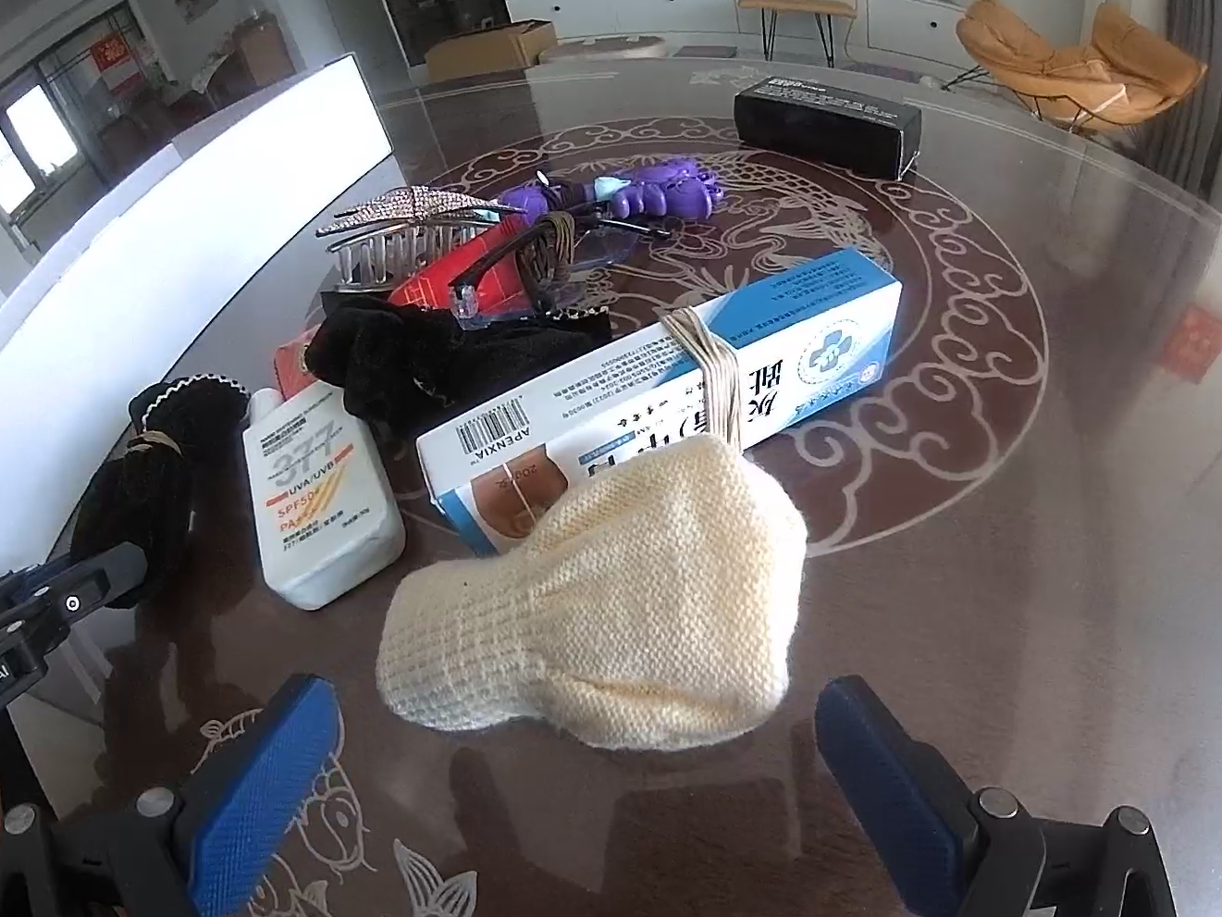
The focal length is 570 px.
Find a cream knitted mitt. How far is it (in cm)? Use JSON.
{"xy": [643, 612], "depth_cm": 10.0}
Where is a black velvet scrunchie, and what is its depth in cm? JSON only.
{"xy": [406, 369], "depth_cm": 17.3}
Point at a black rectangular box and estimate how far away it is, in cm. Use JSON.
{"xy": [802, 118], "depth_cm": 24.0}
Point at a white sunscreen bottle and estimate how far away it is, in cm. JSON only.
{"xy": [329, 524], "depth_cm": 16.2}
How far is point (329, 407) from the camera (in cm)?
19.1
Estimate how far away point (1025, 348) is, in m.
0.164
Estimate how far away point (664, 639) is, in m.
0.097
